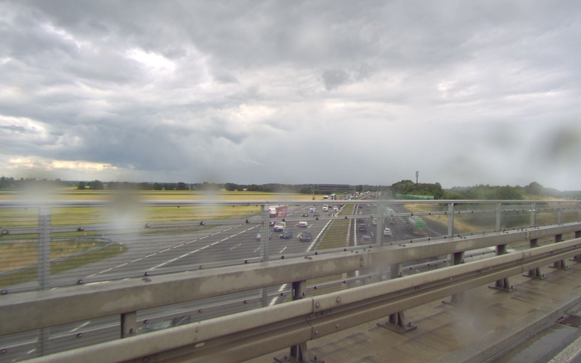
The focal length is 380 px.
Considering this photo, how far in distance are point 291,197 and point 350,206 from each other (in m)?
0.96

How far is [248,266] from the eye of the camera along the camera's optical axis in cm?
4324

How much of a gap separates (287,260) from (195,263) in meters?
11.5

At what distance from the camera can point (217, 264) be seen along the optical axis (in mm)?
44233

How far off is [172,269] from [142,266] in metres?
3.65

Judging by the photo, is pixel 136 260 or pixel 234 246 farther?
pixel 234 246

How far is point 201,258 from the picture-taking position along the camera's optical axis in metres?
46.8

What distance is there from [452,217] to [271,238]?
389 centimetres

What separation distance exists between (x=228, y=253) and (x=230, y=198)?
1926 inches

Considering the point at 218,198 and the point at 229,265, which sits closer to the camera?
the point at 218,198

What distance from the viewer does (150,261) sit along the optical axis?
4373cm

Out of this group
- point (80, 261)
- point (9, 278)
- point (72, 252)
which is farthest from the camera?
point (72, 252)

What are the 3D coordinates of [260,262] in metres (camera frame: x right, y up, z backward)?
(-3.69, -9.50, -46.42)

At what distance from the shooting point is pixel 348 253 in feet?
163

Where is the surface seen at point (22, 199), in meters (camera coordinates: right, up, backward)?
(-1.90, -0.12, -2.76)

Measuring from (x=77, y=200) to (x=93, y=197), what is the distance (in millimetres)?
112

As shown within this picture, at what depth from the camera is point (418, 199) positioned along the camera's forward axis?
19.2 ft

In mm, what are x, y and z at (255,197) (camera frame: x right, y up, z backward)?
(-365, -158, -3963)

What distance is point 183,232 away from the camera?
3.54m

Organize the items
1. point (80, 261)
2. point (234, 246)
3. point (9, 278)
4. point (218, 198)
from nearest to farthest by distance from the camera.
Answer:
point (218, 198) → point (9, 278) → point (80, 261) → point (234, 246)

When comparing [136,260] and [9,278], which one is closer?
[9,278]

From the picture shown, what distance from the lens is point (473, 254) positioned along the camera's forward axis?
22.9ft

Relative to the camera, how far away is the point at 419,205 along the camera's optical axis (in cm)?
591
